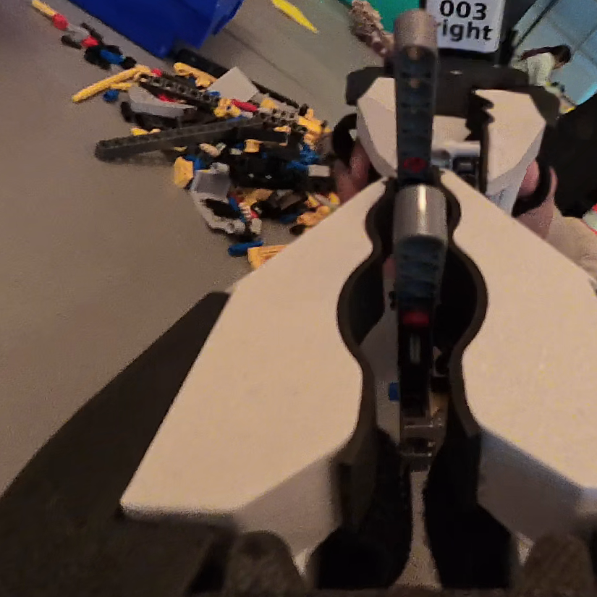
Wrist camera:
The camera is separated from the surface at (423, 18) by 92 millimetres.
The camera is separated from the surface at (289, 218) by 406 millimetres.
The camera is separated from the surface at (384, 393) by 330 millimetres.
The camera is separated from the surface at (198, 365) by 88 millimetres.
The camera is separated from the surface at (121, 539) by 69 millimetres.
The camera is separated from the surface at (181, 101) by 416 millimetres.
